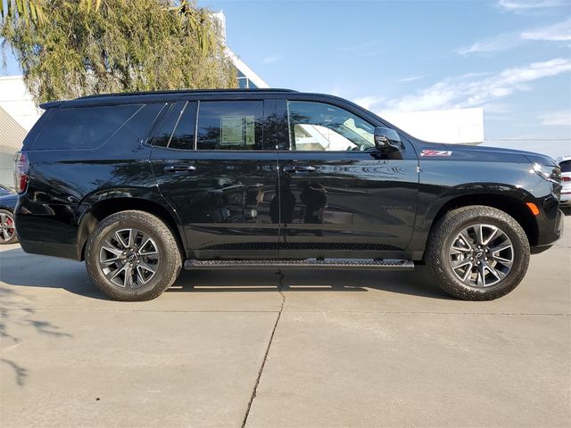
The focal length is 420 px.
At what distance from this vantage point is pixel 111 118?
4379 mm

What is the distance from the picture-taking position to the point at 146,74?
12.4 meters

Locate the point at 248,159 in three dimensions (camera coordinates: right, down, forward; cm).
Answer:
(-36, -54, 415)

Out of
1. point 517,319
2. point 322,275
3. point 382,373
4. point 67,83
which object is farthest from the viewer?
point 67,83

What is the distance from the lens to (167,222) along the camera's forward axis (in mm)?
4383

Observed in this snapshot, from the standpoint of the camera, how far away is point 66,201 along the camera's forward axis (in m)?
4.23

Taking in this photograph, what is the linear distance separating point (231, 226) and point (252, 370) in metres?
1.68

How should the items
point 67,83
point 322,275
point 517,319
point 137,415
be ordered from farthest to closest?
point 67,83 > point 322,275 > point 517,319 > point 137,415

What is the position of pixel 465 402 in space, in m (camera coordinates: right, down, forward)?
(1.02, 1.08, 2.42)

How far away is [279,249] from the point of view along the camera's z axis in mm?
4254

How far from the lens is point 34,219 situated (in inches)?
170

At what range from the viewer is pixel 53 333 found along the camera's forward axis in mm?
3510

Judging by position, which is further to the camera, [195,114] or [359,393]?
[195,114]

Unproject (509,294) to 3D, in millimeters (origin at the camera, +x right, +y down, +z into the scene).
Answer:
(2348, 845, 4441)

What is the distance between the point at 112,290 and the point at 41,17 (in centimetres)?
274

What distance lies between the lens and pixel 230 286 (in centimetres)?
482

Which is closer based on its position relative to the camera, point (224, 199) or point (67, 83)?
point (224, 199)

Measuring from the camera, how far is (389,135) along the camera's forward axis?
3965mm

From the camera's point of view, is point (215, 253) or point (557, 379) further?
point (215, 253)

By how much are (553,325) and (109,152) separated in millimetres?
4354

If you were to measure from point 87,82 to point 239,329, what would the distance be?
1154 centimetres

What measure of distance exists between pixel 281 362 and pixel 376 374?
637 millimetres

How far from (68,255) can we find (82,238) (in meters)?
0.22
